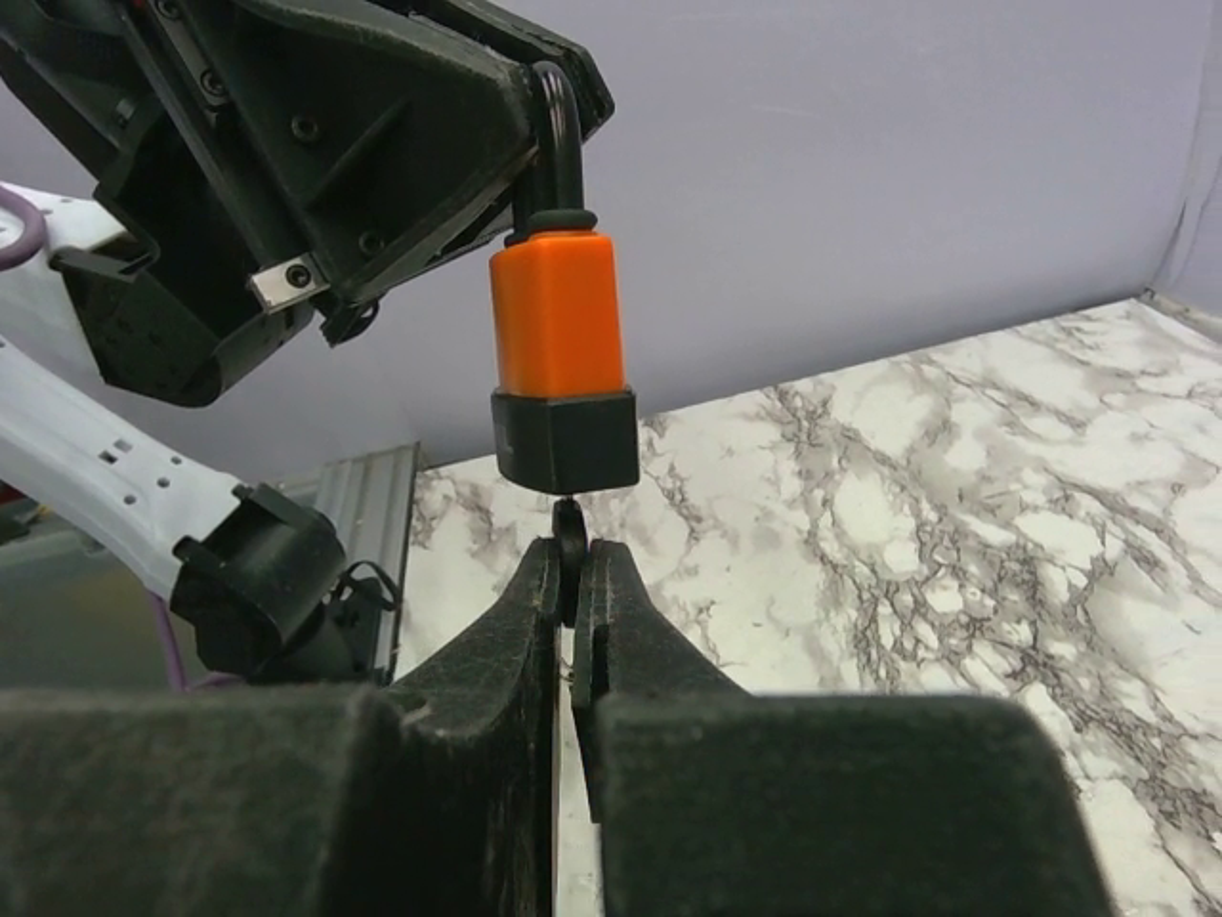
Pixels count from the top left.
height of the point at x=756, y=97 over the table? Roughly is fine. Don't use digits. Twenty-four centimetres
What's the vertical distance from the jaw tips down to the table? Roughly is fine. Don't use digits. Twenty-eight centimetres
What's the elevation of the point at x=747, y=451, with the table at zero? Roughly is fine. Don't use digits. Zero centimetres
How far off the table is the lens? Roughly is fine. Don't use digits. Thirty-seven centimetres
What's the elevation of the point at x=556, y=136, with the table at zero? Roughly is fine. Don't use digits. Thirty-five centimetres
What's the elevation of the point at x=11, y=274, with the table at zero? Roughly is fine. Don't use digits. Thirty-one centimetres
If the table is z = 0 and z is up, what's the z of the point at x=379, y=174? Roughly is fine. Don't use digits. Thirty-four centimetres
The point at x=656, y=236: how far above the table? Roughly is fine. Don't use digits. Fifteen centimetres
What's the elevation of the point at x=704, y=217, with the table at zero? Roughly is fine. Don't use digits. Sixteen centimetres
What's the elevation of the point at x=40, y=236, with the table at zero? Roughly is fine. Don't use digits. Thirty-two centimetres
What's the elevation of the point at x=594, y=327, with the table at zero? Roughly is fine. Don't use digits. Thirty-two centimetres
